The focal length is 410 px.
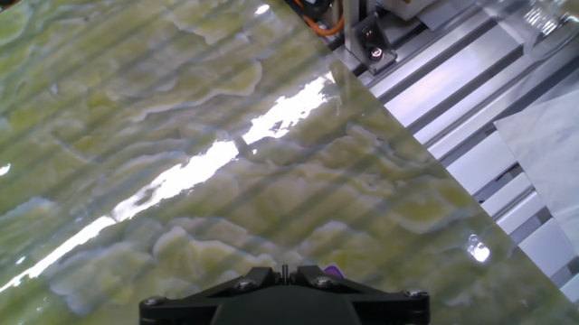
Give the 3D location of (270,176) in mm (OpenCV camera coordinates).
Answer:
(-19, 16, 365)

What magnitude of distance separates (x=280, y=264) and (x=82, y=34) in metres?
0.347

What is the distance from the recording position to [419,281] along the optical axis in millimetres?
314

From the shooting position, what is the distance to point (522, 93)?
363mm

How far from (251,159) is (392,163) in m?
0.125

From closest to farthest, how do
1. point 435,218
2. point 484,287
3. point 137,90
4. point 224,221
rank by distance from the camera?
point 484,287, point 435,218, point 224,221, point 137,90

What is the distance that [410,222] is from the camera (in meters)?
0.332

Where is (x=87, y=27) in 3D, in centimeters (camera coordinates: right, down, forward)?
(-23.4, -15.0, 46.9)

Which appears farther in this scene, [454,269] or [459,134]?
[459,134]

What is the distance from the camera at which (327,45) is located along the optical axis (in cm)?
41.2

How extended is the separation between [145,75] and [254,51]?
4.65 inches

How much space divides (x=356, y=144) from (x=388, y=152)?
2.8cm

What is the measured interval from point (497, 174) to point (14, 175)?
0.448 meters

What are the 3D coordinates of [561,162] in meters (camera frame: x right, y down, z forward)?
(0.219, 0.003, 0.334)

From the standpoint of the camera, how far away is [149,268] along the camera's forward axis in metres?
0.348

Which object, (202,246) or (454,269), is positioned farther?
(202,246)

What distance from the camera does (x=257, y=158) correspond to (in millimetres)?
374

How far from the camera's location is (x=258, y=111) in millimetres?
393

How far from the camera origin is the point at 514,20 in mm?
392

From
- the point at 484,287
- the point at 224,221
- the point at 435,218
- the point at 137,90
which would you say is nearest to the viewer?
the point at 484,287

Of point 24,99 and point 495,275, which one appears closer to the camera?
point 495,275

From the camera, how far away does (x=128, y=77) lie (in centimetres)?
43.2

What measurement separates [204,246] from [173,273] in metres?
0.033
